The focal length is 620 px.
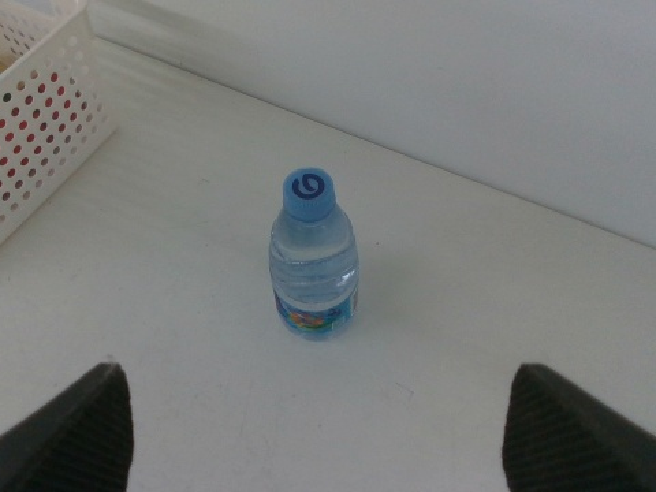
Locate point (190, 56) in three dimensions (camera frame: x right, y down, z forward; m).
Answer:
(-0.149, -0.205, 0.662)

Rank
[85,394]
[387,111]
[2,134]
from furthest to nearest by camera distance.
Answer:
1. [387,111]
2. [2,134]
3. [85,394]

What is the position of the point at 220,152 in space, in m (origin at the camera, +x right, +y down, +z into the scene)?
(-0.105, -0.092, 0.600)

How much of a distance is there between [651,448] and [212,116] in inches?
22.95

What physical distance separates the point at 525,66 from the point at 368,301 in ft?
0.712

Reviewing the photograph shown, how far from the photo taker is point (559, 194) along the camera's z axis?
0.555 meters

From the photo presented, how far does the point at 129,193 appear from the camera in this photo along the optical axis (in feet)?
1.880

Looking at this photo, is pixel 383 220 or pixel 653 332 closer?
pixel 653 332

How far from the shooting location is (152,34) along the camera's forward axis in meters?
0.666

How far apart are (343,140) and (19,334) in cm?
34.5

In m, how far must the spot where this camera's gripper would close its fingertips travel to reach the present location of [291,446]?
0.359

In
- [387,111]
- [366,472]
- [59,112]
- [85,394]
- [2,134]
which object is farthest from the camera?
[387,111]

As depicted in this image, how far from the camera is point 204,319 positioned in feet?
1.673

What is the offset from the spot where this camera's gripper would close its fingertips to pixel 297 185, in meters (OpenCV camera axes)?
(-0.017, -0.068, 0.254)

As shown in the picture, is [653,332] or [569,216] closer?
[653,332]

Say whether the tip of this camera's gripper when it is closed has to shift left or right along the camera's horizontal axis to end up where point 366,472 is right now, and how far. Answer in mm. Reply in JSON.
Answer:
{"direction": "right", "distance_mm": 29}

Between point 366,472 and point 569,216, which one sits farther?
point 569,216

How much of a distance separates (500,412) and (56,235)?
0.405 m

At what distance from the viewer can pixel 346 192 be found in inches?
22.96

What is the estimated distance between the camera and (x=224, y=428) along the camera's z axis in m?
0.465

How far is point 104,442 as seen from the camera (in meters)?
0.101

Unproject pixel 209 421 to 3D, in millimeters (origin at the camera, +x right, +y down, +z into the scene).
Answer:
(-90, 134, 467)

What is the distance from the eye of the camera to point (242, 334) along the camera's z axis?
1.654 feet

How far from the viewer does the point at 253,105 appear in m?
0.636

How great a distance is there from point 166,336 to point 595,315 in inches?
13.60

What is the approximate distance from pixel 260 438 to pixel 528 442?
14.83 inches

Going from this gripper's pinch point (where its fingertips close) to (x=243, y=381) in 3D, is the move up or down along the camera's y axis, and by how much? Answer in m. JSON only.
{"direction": "down", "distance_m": 0.076}
